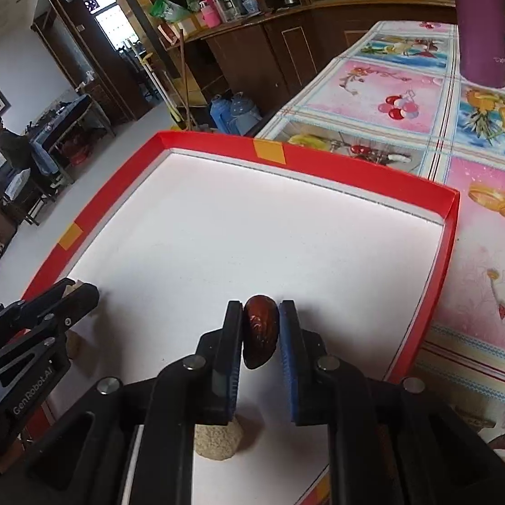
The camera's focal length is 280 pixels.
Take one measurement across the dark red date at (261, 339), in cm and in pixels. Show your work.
Physical size ≈ 3.2 cm
Endpoints: (261, 294), (261, 366)
Size in the image = 366 − 294 = 72 px
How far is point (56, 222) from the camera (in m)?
2.342
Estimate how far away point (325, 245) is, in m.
0.154
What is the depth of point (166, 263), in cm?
18.4
